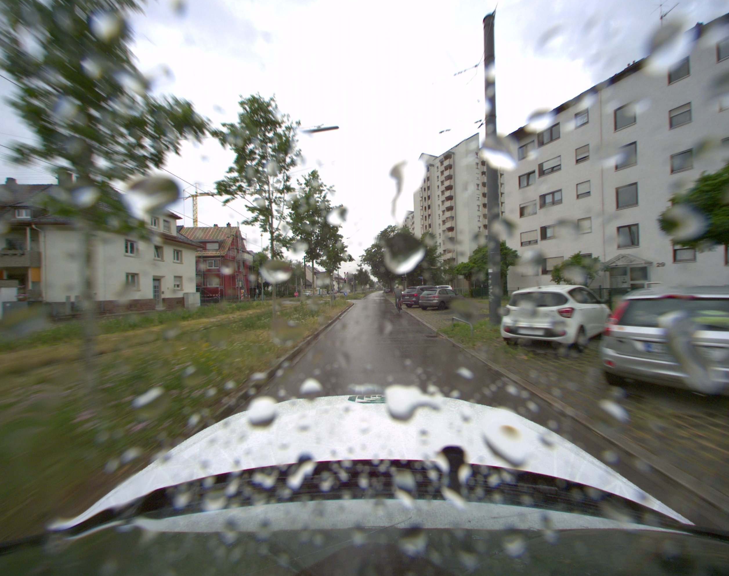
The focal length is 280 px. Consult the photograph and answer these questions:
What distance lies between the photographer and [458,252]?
7142 centimetres

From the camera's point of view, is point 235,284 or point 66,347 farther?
point 235,284

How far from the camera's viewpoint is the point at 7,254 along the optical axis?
20.2 metres

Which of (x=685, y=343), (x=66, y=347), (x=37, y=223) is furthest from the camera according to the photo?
(x=37, y=223)

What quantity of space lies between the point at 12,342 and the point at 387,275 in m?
56.1

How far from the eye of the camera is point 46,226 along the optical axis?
20.7m

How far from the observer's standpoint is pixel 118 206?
3034 millimetres

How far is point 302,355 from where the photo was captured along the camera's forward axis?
661 centimetres

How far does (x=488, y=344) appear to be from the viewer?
24.2 ft

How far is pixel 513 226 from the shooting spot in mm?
27659

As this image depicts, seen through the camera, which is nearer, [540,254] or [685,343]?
[685,343]

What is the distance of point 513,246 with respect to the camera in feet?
90.8

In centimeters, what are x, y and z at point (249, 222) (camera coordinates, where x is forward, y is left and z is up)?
(786, 321, 181)

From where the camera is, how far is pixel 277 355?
19.2 feet

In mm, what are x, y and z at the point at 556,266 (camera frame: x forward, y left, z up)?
(19992, -13726, 1534)

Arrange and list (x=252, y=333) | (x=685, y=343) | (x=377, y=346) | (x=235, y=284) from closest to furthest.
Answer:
(x=685, y=343) → (x=377, y=346) → (x=252, y=333) → (x=235, y=284)

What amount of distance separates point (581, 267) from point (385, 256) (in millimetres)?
43592

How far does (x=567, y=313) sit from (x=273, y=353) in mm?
6424

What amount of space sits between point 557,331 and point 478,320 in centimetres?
542

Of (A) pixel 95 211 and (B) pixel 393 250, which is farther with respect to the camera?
(B) pixel 393 250

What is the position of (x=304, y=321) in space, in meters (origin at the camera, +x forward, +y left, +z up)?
(10.85, 2.32, -1.26)

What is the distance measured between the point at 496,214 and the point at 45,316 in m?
26.7

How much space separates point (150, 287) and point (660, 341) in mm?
31996
